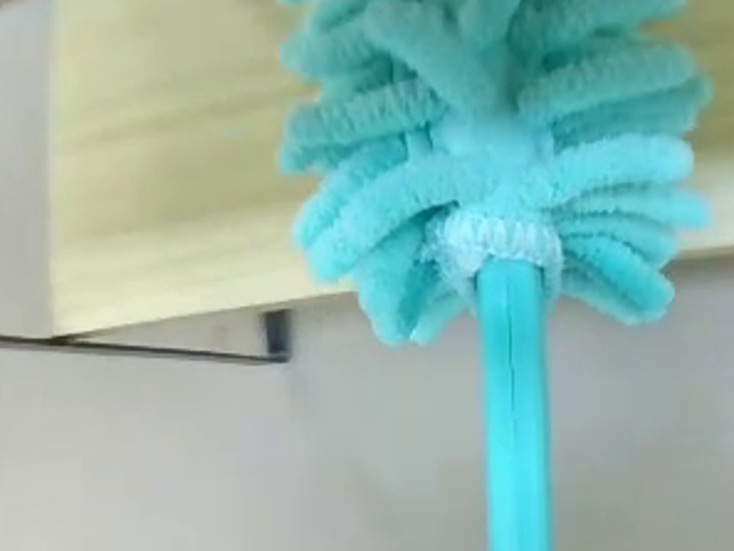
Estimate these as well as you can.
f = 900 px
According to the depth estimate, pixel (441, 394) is 382 mm from the camera.
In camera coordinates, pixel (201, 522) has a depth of 424 mm.
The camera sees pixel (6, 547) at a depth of 475 mm.
